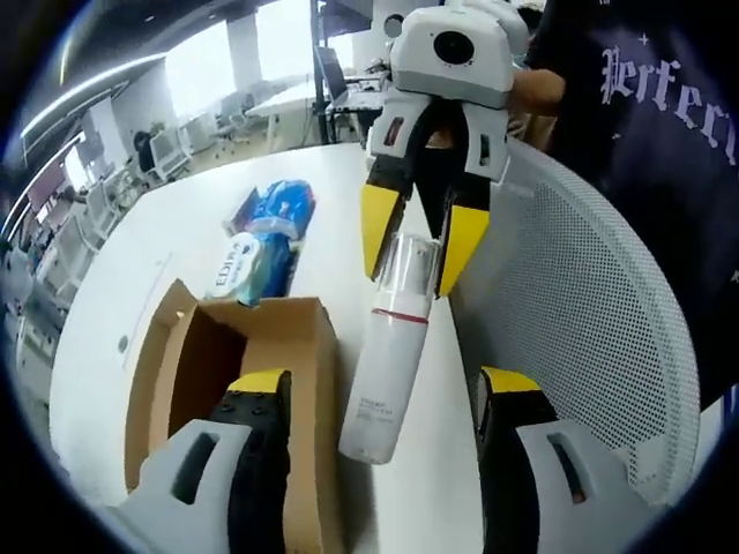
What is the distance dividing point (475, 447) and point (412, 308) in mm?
214

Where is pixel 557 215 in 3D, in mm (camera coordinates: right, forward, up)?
(176, 193, 53)

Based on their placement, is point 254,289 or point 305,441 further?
point 254,289

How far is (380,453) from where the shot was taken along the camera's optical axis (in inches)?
3.55

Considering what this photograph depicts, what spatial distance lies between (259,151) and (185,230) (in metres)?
2.859

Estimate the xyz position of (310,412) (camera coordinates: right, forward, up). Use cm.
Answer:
(-7.6, 22.4, -15.6)

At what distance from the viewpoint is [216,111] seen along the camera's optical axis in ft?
9.345

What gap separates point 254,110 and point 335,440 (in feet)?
7.868

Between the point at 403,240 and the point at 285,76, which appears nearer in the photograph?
the point at 403,240

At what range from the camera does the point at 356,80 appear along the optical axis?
4.140ft

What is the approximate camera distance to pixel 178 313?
23.9 cm

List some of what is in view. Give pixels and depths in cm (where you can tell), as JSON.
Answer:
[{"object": "white mesh chair", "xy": [577, 335]}, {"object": "white bottle", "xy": [387, 381], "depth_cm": 9.8}, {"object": "open cardboard shoe box", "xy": [231, 369], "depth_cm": 24.6}, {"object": "white table", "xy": [173, 231], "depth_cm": 45.9}, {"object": "blue packet", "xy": [271, 226], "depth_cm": 35.4}]

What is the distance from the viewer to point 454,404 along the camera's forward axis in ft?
0.755

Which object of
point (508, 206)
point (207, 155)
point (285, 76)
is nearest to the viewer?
point (508, 206)

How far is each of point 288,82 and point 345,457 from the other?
4.909m

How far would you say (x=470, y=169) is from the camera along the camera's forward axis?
121mm

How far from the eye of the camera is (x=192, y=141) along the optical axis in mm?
2570

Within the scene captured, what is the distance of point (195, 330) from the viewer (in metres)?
0.204
